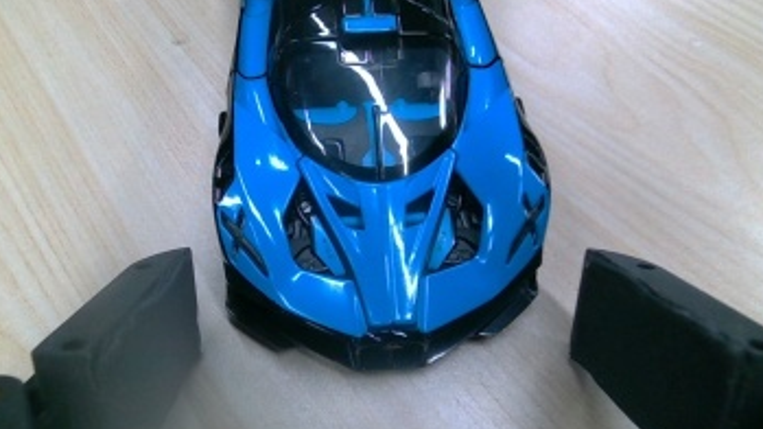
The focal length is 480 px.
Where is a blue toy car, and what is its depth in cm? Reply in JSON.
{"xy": [379, 184], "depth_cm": 9.6}
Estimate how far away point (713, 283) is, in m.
0.11
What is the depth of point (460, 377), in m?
0.10
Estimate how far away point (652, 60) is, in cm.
14.5
